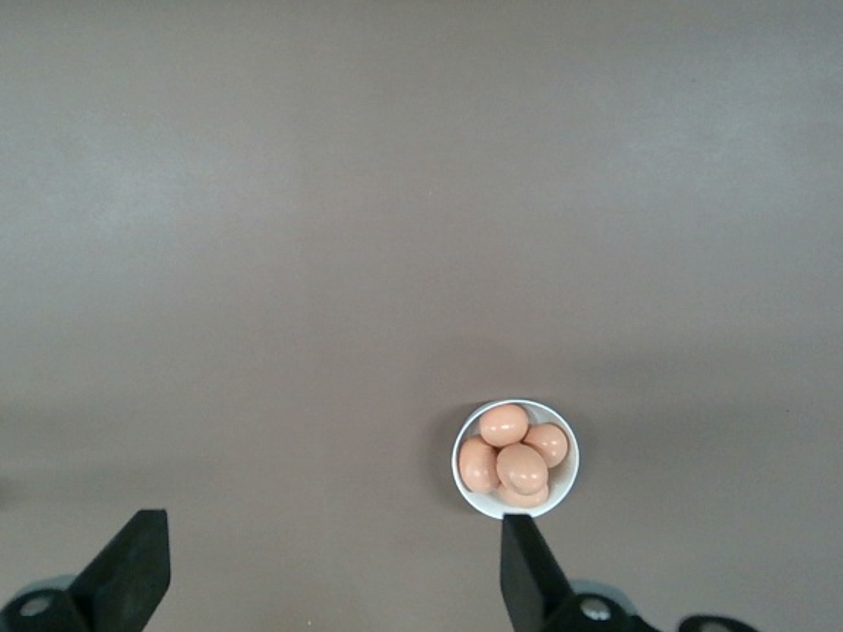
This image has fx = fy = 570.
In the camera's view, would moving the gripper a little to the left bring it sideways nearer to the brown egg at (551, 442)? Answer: no
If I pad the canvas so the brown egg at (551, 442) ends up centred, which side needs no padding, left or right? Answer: left
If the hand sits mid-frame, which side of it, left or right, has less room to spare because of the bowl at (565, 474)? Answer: right
